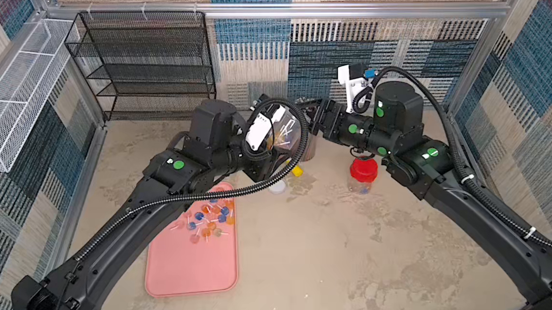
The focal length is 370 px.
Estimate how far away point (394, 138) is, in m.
0.543
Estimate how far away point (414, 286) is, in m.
0.867
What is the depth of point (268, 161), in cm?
63.5
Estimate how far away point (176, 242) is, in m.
0.942
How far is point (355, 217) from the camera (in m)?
0.992
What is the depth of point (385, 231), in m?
0.964
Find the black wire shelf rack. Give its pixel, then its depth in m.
(131, 62), 1.106 m
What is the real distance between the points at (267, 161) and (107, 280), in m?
0.306
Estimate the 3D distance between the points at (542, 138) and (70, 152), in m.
1.258
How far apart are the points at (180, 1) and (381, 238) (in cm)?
80.9
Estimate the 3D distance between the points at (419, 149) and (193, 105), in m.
0.856
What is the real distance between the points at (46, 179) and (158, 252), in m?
0.361
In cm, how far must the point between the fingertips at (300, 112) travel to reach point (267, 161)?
13.8
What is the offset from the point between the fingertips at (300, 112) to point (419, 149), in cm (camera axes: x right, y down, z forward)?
16.3, 7.2, -16.1
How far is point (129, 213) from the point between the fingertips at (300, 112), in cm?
37.5
